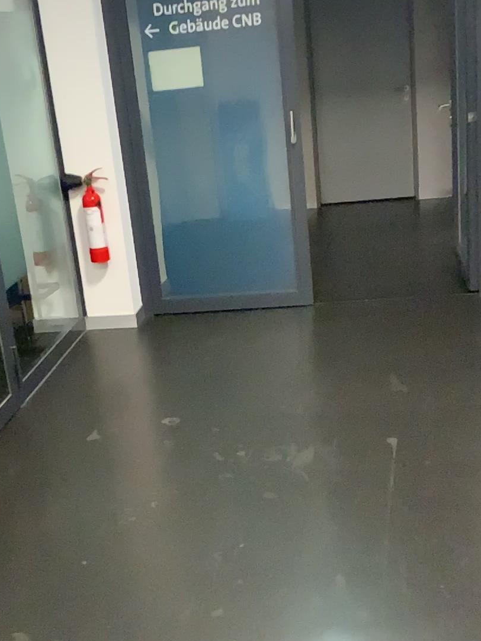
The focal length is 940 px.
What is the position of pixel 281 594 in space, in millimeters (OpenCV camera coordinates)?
(120, 801, 2743)

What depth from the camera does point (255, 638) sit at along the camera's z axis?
2550 mm

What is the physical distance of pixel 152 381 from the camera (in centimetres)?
457

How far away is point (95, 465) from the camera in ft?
12.2

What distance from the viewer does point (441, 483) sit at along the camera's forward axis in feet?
10.8

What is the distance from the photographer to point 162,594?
2.80 metres

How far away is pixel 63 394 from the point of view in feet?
14.7

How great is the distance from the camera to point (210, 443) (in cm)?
382

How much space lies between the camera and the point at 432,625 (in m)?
2.53

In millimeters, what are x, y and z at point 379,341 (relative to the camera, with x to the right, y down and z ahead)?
(707, 108, 4811)

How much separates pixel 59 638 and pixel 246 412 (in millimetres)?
1639

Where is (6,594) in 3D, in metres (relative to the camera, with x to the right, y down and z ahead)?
(-0.72, 0.84, 2.87)

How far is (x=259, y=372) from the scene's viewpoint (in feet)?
14.9
